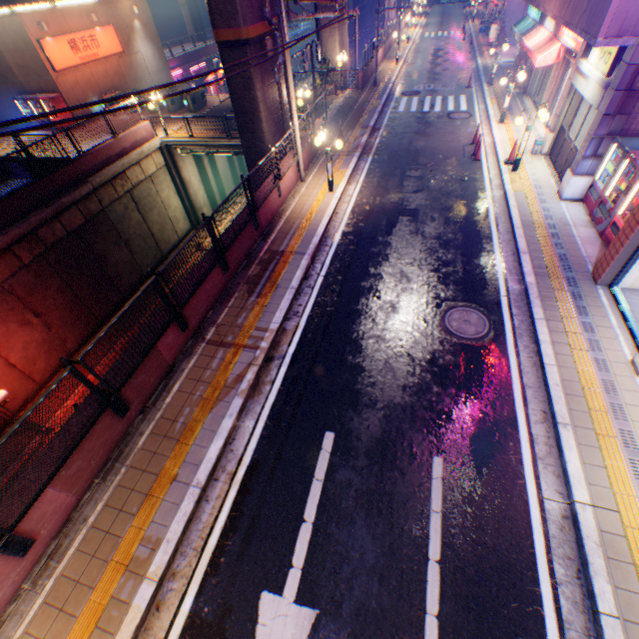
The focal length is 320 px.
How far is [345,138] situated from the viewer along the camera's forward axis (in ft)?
57.1

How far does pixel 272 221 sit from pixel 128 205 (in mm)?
11332

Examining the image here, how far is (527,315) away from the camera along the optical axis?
26.9 feet

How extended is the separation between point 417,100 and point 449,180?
12120 mm

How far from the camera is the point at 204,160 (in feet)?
74.4

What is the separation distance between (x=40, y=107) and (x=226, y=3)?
19.6 m

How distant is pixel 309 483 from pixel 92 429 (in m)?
4.14

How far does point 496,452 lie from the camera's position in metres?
6.04

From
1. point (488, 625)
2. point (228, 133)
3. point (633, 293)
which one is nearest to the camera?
point (488, 625)

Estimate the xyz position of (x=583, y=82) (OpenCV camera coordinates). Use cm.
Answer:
(894, -802, 1081)

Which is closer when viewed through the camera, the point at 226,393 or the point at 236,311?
the point at 226,393

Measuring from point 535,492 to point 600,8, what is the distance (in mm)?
12165

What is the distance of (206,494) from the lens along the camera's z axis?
5973 millimetres

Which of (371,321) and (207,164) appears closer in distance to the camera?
(371,321)

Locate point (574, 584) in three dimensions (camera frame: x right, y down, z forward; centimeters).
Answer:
(375, 390, 470)

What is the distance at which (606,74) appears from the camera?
9508mm

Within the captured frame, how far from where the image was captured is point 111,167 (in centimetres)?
1688

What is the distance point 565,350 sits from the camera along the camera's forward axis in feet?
23.5

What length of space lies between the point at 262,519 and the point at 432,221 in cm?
1055

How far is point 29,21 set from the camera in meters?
19.2

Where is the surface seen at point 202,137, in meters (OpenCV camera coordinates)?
(-7.01, -10.89, 19.09)

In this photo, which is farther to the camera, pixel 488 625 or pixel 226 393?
pixel 226 393

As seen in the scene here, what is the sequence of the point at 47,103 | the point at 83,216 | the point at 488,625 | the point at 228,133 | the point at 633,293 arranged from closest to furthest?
the point at 488,625
the point at 633,293
the point at 83,216
the point at 228,133
the point at 47,103
